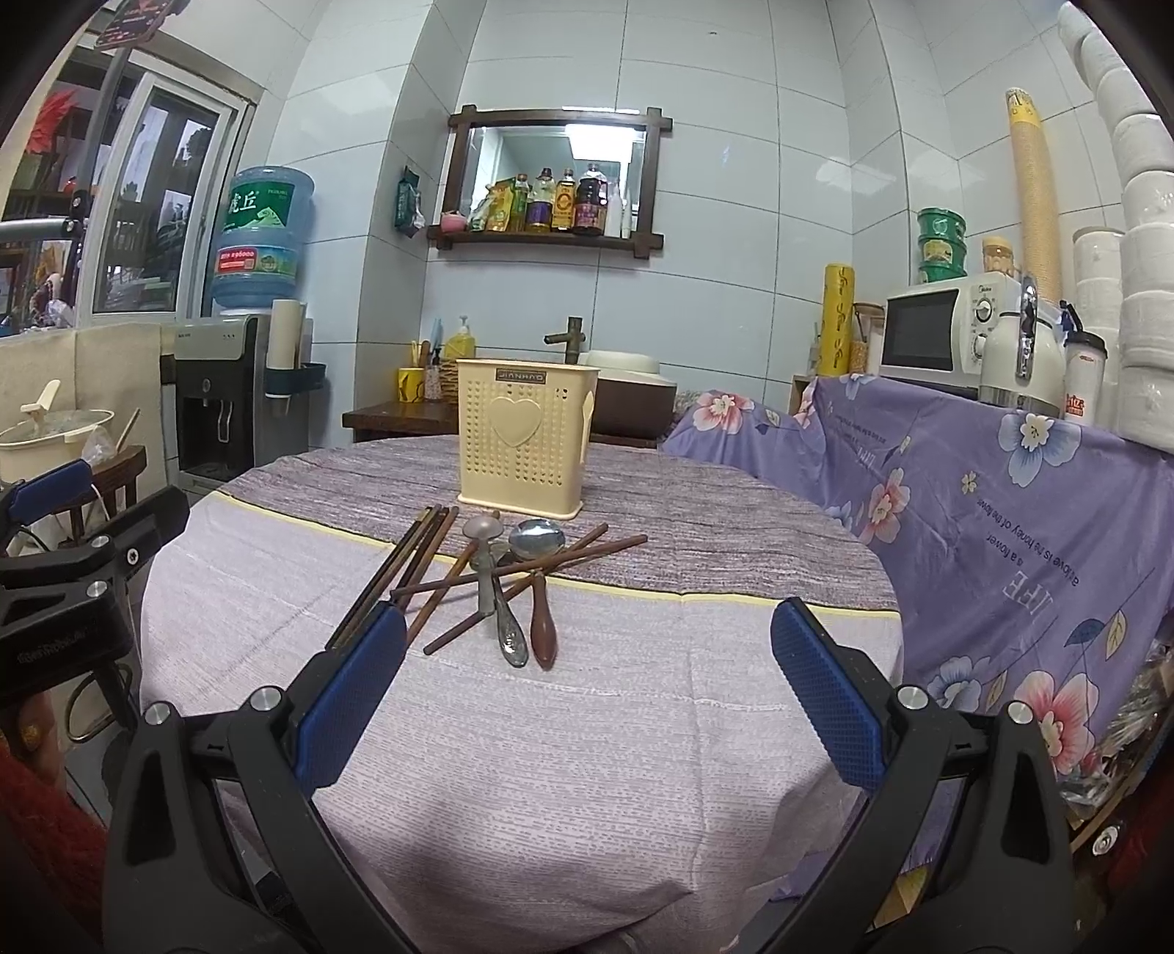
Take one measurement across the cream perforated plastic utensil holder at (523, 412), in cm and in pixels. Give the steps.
True size ≈ 13.7 cm
Edges: (459, 430), (587, 444)
Size in pixels = √((587 - 459)² + (444 - 430)²) = 129 px
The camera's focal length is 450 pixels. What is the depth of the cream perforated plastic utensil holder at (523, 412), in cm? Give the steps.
Distance from the camera = focal length · true size / size in pixels = 450 · 13.7 / 129 = 47.8 cm
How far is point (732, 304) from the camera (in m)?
1.36
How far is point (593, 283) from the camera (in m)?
1.37
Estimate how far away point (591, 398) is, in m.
0.46
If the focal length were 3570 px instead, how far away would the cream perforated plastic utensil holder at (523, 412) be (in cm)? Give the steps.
Distance from the camera = focal length · true size / size in pixels = 3570 · 13.7 / 129 = 379.1 cm
